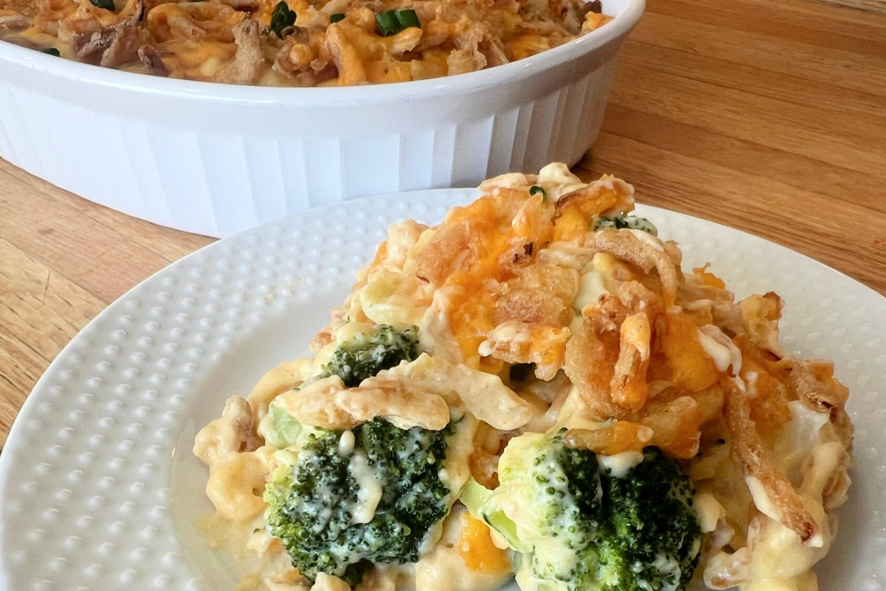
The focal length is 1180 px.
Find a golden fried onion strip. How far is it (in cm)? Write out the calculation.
Location: (763, 463)
Edges: (720, 382), (805, 539)
Span in the image = √((805 - 720)² + (539 - 382)²) = 179 px
Physical span ≈ 4.3 cm
Distance from the camera = focal length · physical span / span in the image = 1180 · 4.3 / 179 = 28.3 cm
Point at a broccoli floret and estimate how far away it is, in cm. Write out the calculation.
Location: (372, 353)
Edges: (320, 374), (417, 335)
Span in the image = √((417 - 320)² + (374 - 335)²) = 105 px
Physical span ≈ 2.7 cm
Distance from the camera = focal length · physical span / span in the image = 1180 · 2.7 / 105 = 30.3 cm
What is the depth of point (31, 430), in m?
0.311
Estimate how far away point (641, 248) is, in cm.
30.6
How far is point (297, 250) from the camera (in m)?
0.397
